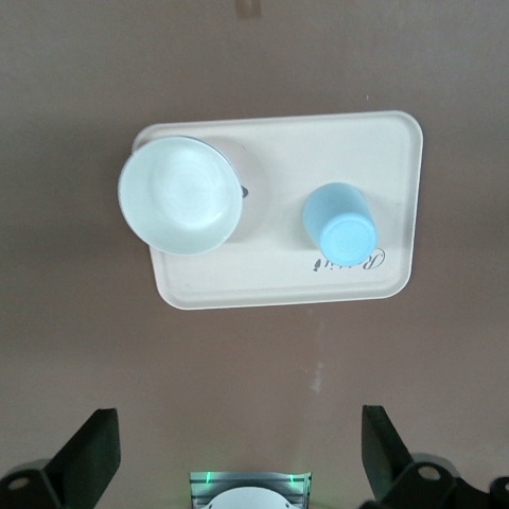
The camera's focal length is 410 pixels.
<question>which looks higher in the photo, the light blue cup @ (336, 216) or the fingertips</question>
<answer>The light blue cup @ (336, 216).</answer>
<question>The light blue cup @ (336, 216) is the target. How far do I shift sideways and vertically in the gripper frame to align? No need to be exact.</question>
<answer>7 cm to the right, then 8 cm up.</answer>
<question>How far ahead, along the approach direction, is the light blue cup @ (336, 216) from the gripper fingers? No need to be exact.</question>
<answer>24 cm.</answer>
